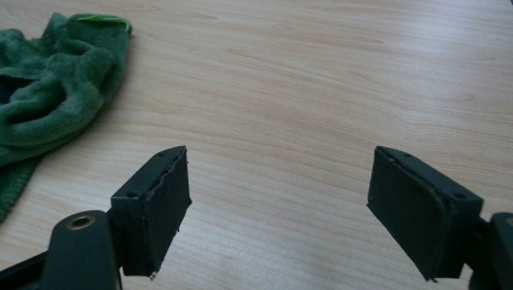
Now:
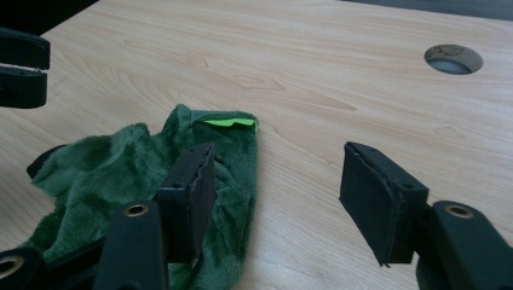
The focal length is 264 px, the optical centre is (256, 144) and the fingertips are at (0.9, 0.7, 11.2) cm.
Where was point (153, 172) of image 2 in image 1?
[27, 60]
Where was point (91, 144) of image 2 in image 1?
out of view
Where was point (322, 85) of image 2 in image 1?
[193, 6]
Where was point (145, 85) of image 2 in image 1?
[25, 13]
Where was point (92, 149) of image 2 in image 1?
out of view
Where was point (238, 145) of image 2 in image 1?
[108, 33]
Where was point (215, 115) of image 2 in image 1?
[88, 15]
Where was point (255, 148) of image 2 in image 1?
[125, 37]
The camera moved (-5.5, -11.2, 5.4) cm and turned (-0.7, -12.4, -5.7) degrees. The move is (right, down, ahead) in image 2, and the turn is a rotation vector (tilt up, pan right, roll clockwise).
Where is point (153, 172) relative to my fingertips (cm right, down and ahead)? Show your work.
In image 1: (27, 60)
Lens distortion: small
With the camera's turn undone = (27, 60) rotated by (0.7, 12.4, 5.7) degrees = (120, 52)
Shift in y = 52 − 172 = -120 px
Pixels from centre = 52 − 144 = -92 px
Depth = (focal length × move down − pixels from centre × move ahead) ÷ shift = (264 × (-11.2) − (-92) × 5.4) ÷ (-120) = (-2956.8 − (-496.8)) ÷ (-120) = -2460 ÷ (-120) = 20.5 cm
Right of the camera = (x − centre x) × depth ÷ focal length = (153 − 256) × 20.5 ÷ 264 = -8.0 cm
Down from the camera = (y − centre y) × depth ÷ focal length = (172 − 144) × 20.5 ÷ 264 = 2.2 cm
From the fingertips = (right, down, depth) − fingertips = (-8.0, 2.2, 20.5) − (0.9, 0.7, 11.2) = (-8.9, 1.5, 9.3) cm
Is that point where the fingertips would close? no
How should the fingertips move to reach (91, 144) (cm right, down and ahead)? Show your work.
In image 1: out of view, so can't triangulate
Depth by eye ≈ 20.9 cm
Right of the camera = (x − centre x) × depth ÷ focal length = (91 − 256) × 20.9 ÷ 264 = -13.1 cm
Down from the camera = (y − centre y) × depth ÷ focal length = (144 − 144) × 20.9 ÷ 264 = 0.0 cm
From the fingertips = (right, down, depth) − fingertips = (-13.1, 0.0, 20.9) − (0.9, 0.7, 11.2) = (-14.0, -0.7, 9.7) cm
Is that point where the fingertips would close? no
